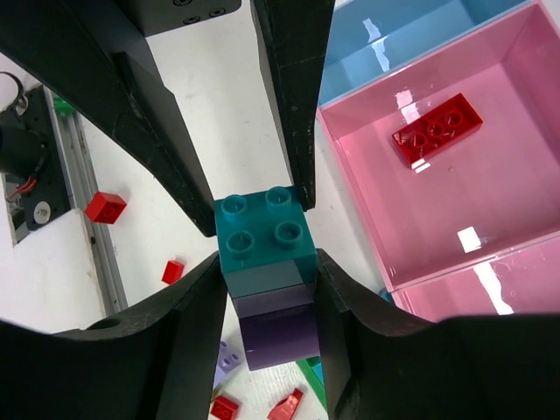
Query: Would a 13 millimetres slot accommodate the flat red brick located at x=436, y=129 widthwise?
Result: No
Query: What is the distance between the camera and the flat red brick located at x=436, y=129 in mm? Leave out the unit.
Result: 291
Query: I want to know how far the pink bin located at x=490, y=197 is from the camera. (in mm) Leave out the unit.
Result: 286
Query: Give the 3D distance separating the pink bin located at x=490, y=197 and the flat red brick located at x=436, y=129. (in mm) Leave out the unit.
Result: 73
